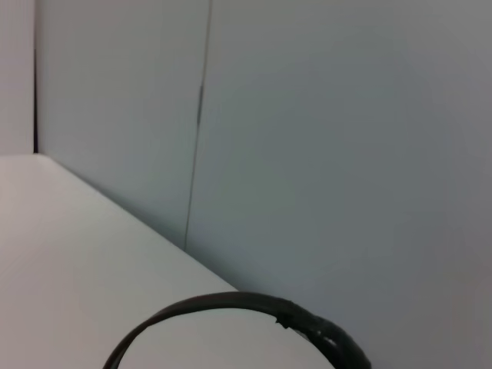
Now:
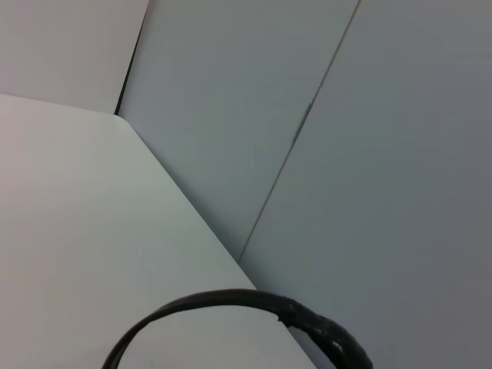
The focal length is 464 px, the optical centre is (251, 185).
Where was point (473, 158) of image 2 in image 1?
[337, 88]
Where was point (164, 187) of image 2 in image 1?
[97, 204]
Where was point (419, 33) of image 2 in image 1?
out of view
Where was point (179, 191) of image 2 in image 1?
[113, 204]
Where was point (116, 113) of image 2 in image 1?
[35, 151]
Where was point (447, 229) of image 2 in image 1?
[336, 155]
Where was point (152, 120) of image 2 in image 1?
[70, 147]
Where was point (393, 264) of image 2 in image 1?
[305, 202]
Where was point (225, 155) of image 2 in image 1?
[144, 157]
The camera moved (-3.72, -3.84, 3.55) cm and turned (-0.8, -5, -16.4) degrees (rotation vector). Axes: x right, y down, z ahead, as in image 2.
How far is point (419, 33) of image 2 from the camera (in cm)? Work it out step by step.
In image 1: out of view, so can't triangulate
Estimated depth ≈ 38.9 cm
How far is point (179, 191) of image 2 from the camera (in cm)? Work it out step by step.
In image 1: (113, 204)
Lens distortion: small
Without the rotation = (113, 204) rotated by (0.8, 5, 16.4) degrees = (157, 164)
Shift in y = 164 − 191 = -27 px
Pixels from centre = 164 − 185 = -21 px
Depth = (focal length × move down − pixels from centre × move ahead) / shift = (464 × (-3.84) − (-21) × 3.55) / (-27) = (-1781.76 − (-74.55)) / (-27) = -1707.21 / (-27) = 63.2 cm
